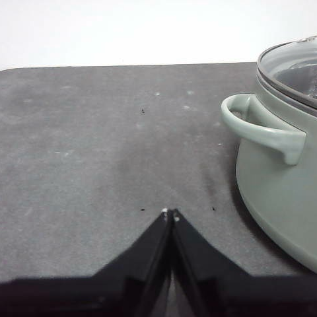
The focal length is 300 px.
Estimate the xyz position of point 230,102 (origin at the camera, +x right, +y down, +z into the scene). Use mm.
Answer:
(58, -45, 238)

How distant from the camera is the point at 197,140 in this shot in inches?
17.28

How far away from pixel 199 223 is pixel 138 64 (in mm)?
573

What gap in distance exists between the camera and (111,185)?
35.7 centimetres

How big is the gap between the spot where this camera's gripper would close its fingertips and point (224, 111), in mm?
123

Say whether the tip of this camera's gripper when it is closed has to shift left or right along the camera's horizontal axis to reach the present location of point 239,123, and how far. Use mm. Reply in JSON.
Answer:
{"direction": "right", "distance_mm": 49}

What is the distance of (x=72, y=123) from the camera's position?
0.50 m

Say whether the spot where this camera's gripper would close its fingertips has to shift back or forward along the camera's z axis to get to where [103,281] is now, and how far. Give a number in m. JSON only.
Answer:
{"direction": "back", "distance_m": 0.066}

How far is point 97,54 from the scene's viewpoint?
0.76 m

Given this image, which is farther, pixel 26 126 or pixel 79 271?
pixel 26 126

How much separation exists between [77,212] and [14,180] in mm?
108

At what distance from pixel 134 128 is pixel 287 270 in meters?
0.31

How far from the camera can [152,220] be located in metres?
0.31

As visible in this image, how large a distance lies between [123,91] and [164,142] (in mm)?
223

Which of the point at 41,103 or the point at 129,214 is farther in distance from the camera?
the point at 41,103

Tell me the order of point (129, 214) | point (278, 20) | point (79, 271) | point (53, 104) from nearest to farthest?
point (79, 271) → point (129, 214) → point (53, 104) → point (278, 20)

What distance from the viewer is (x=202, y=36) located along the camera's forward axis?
740mm

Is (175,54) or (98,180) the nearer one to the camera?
(98,180)

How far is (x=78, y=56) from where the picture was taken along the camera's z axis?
761 mm

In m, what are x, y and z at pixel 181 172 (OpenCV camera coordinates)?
(0.029, 0.018, 0.373)

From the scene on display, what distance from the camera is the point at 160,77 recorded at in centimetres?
67.8

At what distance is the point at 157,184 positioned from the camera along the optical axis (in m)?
0.36

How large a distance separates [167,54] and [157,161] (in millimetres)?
454

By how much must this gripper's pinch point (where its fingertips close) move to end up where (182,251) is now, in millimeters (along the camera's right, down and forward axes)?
(1, 0, -28)

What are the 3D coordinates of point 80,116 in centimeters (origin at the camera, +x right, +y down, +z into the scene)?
(-13.4, -7.2, 52.2)

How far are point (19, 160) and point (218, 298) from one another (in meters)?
0.41

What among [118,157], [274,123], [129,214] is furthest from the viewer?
[118,157]
